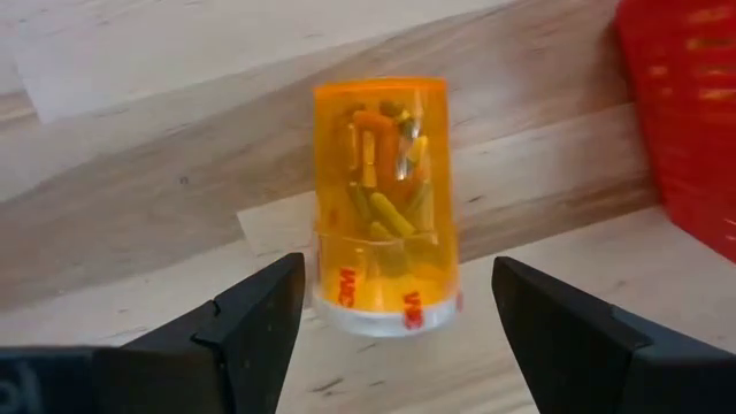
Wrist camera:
the pill bottle at (385, 200) distance from viewpoint ... 9.6 cm.
nearer to lens (the point at (404, 207) / the point at (262, 197)) ... The point at (404, 207).
the basket at (684, 115) depth value ... 11.2 cm.
